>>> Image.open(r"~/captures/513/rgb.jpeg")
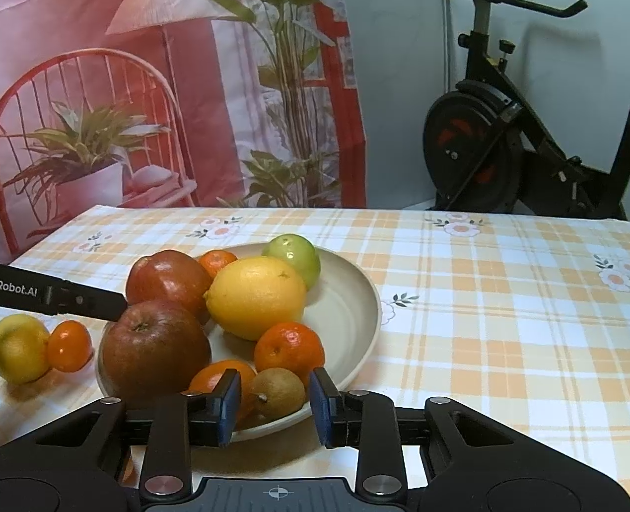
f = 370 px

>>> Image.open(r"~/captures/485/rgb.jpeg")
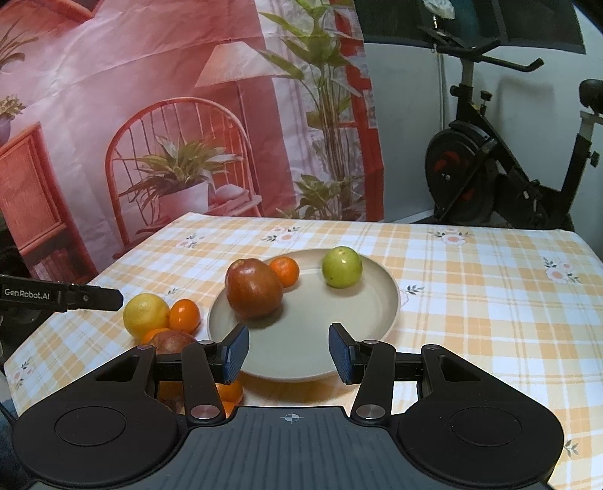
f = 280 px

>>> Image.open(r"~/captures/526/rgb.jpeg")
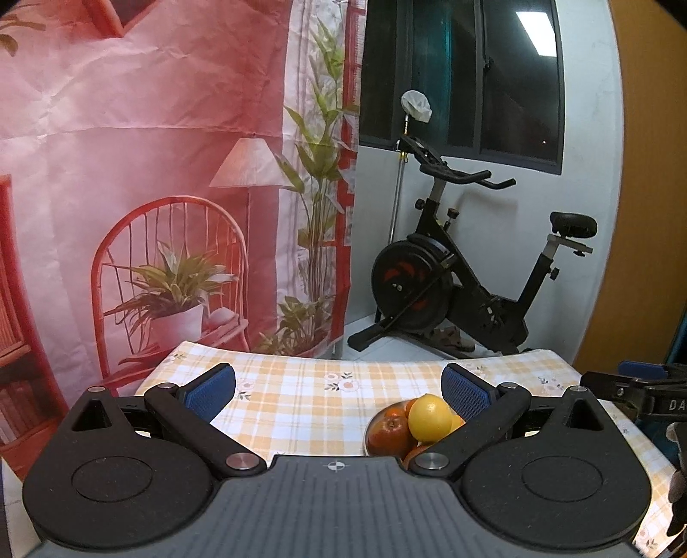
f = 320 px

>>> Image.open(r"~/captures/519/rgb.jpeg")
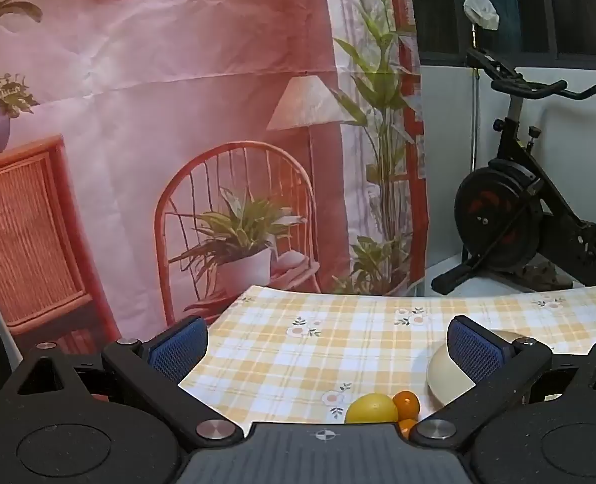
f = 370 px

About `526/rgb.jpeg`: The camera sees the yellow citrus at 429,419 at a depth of 35.3cm.
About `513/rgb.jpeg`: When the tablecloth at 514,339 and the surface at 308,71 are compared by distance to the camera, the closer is the tablecloth at 514,339.
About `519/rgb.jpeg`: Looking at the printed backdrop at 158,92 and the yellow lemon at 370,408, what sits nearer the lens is the yellow lemon.
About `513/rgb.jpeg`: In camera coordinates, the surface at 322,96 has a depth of 88.5cm.
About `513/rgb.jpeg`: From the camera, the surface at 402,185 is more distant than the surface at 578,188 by 73.1cm.
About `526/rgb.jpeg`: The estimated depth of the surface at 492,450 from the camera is 5.8cm.
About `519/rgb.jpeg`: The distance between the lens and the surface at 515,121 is 125.4cm.
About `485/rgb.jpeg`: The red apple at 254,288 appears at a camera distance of 27.7cm.
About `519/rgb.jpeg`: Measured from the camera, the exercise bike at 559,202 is 117.3cm away.
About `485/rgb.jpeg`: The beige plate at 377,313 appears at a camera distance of 27.1cm.
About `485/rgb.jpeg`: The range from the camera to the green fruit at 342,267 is 29.7cm.
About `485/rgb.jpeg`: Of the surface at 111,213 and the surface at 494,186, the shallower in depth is the surface at 111,213.
